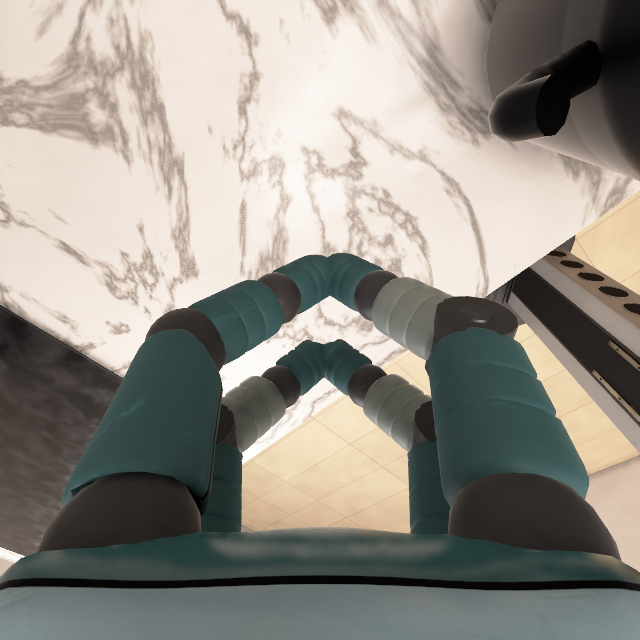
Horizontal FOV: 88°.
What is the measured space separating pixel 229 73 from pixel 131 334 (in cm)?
38.8

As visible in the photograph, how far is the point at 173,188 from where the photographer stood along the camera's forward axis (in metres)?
0.40

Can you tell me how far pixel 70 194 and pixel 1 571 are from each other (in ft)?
7.23

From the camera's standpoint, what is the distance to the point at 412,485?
8.7 cm

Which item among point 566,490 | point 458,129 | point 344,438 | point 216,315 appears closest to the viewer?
point 566,490

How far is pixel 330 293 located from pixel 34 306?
0.59 metres

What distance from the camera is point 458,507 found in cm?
4.6

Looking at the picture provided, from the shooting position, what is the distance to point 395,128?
0.35 meters

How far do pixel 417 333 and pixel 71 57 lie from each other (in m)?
0.46

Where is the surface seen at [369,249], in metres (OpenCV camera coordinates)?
(0.064, -0.091, 0.427)

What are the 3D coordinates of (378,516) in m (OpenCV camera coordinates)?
(0.430, 1.444, 2.438)

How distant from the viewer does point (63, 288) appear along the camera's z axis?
48.4 centimetres

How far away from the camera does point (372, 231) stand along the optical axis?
415mm

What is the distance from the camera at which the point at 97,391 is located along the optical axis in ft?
1.92

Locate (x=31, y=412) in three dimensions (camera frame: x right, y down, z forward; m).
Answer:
(-0.545, 0.175, 0.626)

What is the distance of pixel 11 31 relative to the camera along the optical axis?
329 mm

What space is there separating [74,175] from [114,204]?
51 millimetres

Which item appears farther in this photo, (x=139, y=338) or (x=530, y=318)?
(x=530, y=318)

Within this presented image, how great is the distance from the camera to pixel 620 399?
2.267ft

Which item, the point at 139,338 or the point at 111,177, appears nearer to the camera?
the point at 111,177

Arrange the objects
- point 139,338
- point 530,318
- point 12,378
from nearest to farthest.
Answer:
1. point 139,338
2. point 12,378
3. point 530,318

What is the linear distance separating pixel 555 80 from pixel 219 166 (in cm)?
34.1

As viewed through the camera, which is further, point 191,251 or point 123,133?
point 191,251
